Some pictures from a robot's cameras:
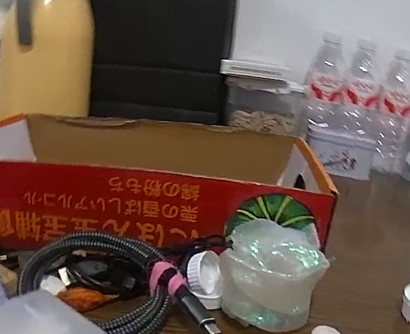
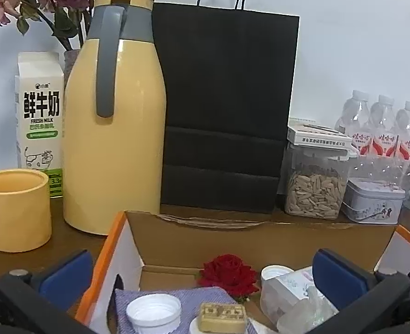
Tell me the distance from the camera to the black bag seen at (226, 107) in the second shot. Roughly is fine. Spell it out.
Fifty-four centimetres.
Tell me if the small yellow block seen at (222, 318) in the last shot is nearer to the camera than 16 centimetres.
No.
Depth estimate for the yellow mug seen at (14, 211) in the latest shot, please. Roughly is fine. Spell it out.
Thirty-five centimetres.
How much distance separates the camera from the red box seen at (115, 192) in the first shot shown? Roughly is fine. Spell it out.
Twenty-nine centimetres.
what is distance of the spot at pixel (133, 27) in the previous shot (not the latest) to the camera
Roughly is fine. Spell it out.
Seventy centimetres.
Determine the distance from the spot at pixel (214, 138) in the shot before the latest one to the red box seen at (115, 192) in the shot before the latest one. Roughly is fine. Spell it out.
Twenty-three centimetres.
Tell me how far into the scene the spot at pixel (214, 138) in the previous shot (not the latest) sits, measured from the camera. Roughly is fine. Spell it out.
Fifty centimetres.
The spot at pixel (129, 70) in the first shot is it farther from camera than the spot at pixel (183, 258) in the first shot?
Yes.
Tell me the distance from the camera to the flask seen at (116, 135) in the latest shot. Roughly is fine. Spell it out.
Forty centimetres.
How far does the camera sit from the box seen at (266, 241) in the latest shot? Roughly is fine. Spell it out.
Thirty-seven centimetres.
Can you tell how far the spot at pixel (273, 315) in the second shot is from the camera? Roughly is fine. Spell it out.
Twenty-nine centimetres.
